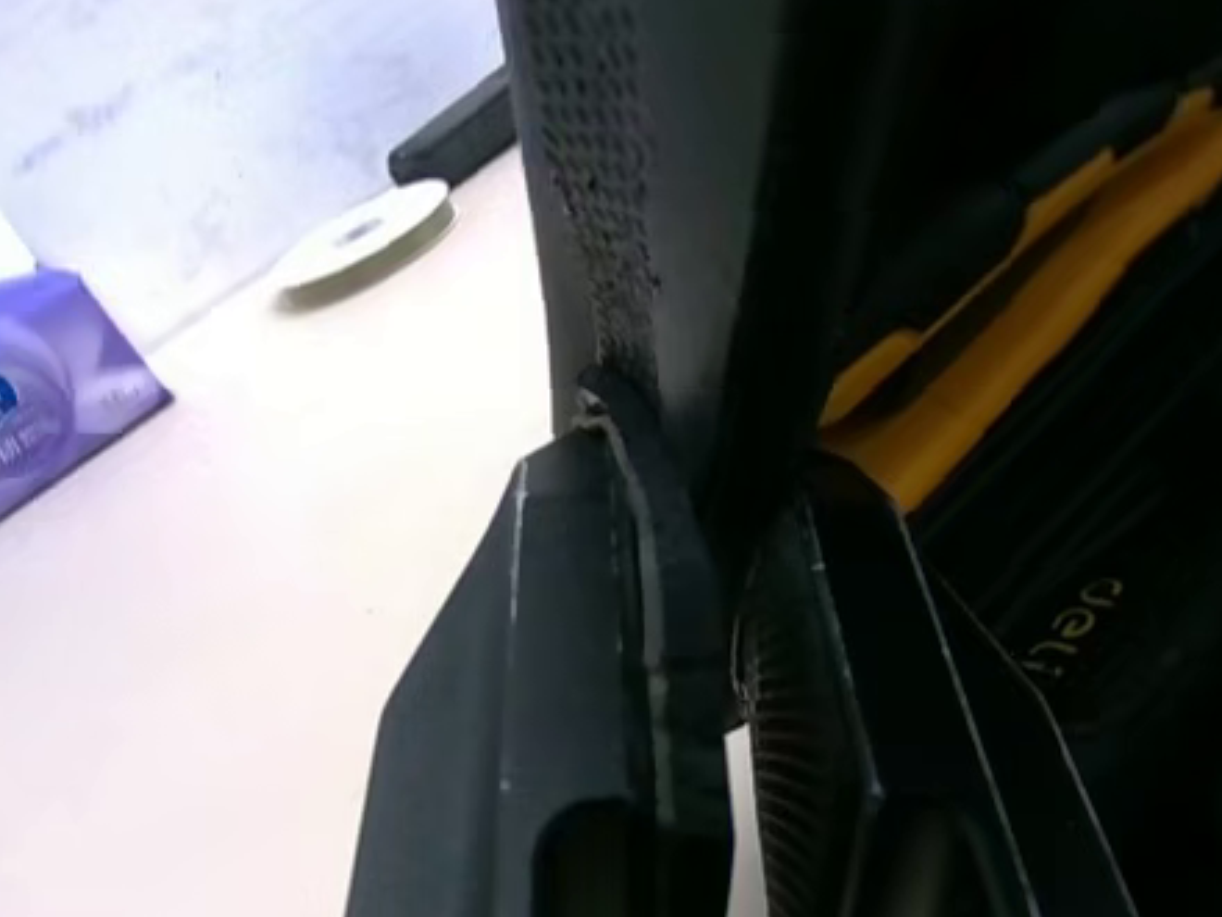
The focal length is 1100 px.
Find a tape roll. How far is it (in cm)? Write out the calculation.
Pixel: (373, 237)
Endpoints: (278, 288), (449, 202)
Apparent size = √((449 − 278)² + (288 − 202)²) = 191 px
Real size ≈ 10.3 cm
Depth = focal length × real size / apparent size = 1100 × 10.3 / 191 = 59.3 cm
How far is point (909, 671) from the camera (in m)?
0.06
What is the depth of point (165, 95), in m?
0.53
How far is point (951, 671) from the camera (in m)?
0.06
